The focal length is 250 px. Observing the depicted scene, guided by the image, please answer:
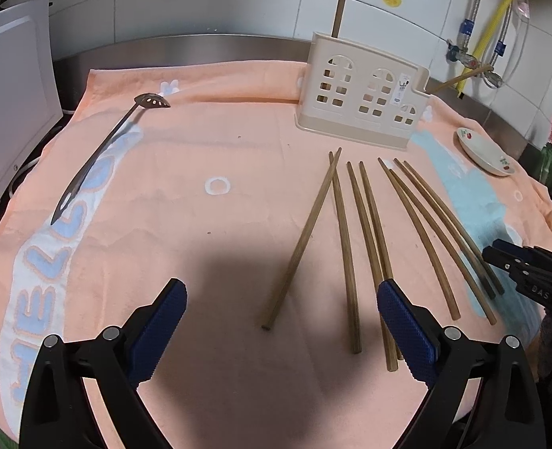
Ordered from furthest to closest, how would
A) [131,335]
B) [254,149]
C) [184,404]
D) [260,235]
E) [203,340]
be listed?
[254,149] → [260,235] → [203,340] → [184,404] → [131,335]

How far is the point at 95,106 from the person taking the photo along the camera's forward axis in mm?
307

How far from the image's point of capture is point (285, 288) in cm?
17.7

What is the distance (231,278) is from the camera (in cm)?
17.6

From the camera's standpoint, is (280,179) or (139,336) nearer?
(139,336)

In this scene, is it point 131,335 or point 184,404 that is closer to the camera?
point 131,335

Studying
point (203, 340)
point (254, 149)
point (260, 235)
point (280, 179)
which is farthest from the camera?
point (254, 149)

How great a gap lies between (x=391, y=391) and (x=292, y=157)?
258 mm

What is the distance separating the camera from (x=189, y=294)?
162mm

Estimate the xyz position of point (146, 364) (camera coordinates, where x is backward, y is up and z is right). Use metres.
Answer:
(-0.065, -0.048, -0.044)

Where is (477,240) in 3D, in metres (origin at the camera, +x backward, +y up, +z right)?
(-0.244, -0.025, 0.266)

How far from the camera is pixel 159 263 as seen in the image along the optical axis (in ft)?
0.564

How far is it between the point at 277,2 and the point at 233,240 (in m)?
0.396

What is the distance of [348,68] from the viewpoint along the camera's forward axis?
0.260 meters

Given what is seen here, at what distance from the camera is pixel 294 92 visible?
1.244 ft

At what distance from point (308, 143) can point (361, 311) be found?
225 mm

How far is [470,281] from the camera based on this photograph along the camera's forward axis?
197 mm

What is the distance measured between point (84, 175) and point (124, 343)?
23.2cm

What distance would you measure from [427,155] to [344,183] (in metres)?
0.234

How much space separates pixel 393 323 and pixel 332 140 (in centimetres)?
29.2

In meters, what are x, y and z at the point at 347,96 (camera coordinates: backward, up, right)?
(-0.292, 0.173, 0.097)

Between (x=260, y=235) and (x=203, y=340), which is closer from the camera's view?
(x=203, y=340)

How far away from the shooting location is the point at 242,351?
14.3cm
